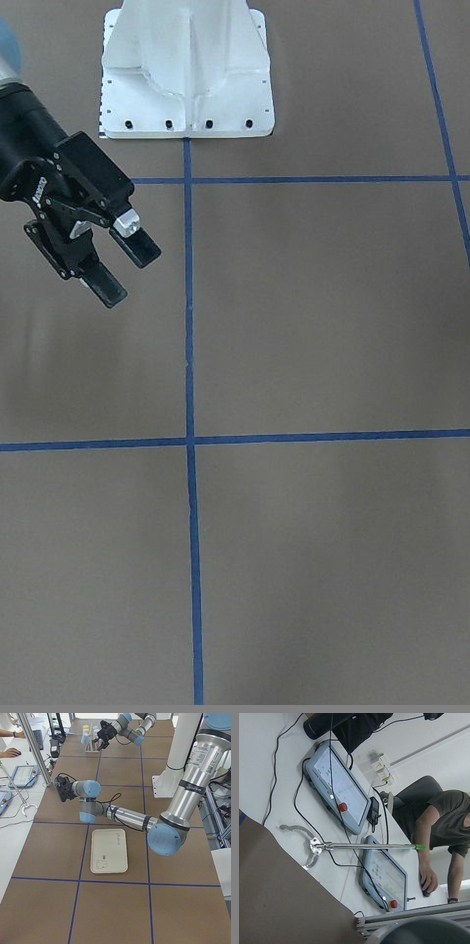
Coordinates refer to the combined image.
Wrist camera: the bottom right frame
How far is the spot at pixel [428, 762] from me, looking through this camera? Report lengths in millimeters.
Its depth is about 2443 millimeters.
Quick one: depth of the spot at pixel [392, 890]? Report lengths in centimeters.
Around 102.0 centimeters.
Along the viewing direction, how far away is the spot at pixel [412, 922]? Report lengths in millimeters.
It's 222 millimeters away.
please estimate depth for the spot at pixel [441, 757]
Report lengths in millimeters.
2391 millimeters from the camera.
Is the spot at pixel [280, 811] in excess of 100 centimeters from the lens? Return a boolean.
false
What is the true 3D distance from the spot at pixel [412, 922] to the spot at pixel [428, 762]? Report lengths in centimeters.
It comes to 239.3 centimeters.
